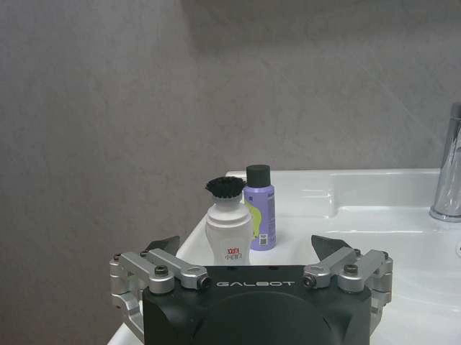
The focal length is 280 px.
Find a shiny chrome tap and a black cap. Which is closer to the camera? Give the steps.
Shiny chrome tap: pixel (445, 210), depth ≈ 46.4 cm
Black cap: pixel (258, 174), depth ≈ 39.0 cm
Compare the depths: 39.0 < 46.4
Closer to the camera: black cap
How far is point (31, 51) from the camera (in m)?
0.634
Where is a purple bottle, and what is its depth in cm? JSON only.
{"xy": [258, 192], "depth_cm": 39.2}
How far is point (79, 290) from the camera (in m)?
0.803
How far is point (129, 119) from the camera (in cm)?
62.7
